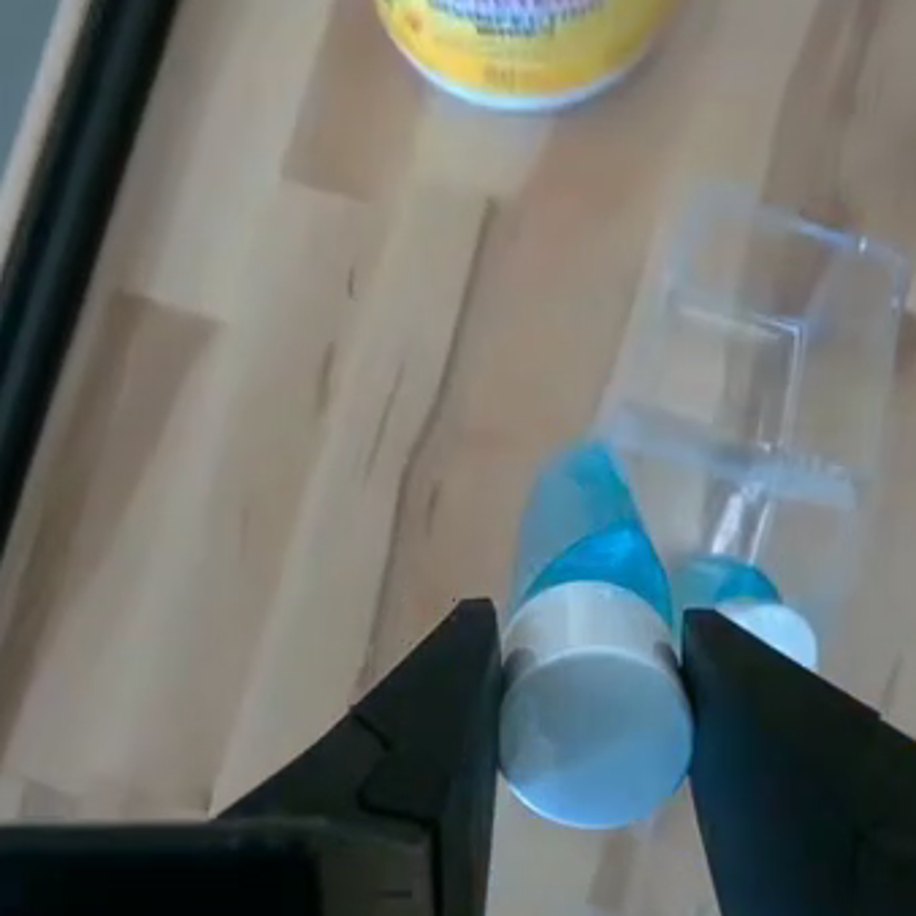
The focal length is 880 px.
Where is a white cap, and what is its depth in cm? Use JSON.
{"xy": [597, 708], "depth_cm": 9.2}
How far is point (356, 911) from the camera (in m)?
0.04
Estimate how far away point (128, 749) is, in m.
0.33
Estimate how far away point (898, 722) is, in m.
0.31
